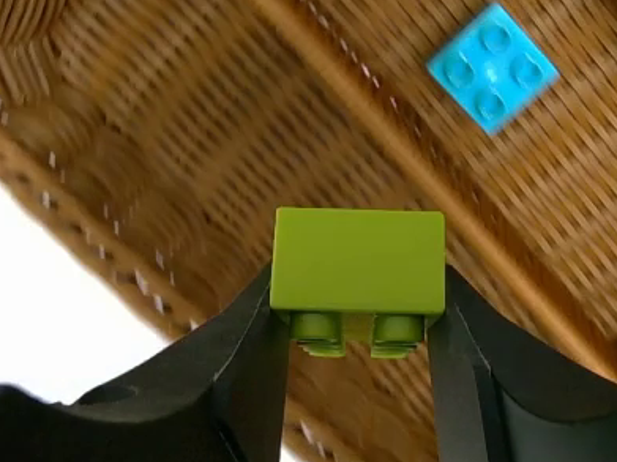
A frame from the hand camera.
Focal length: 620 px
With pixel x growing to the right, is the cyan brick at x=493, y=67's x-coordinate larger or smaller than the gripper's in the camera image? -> larger
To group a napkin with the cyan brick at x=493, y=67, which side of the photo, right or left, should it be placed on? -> right
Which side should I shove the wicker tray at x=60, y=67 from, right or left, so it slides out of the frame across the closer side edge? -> right
